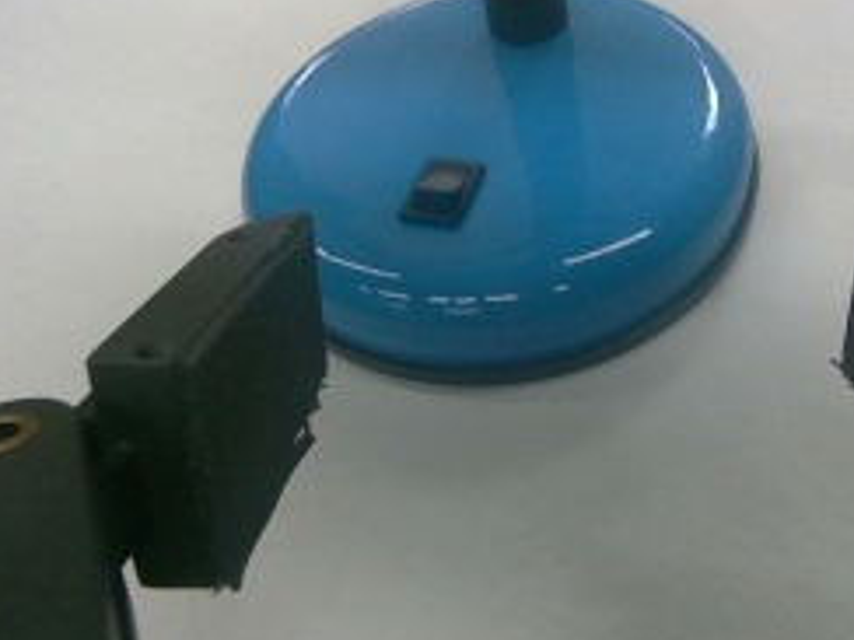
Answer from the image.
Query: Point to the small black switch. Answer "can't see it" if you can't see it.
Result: (439, 190)
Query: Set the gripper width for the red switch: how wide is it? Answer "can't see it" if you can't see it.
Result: can't see it
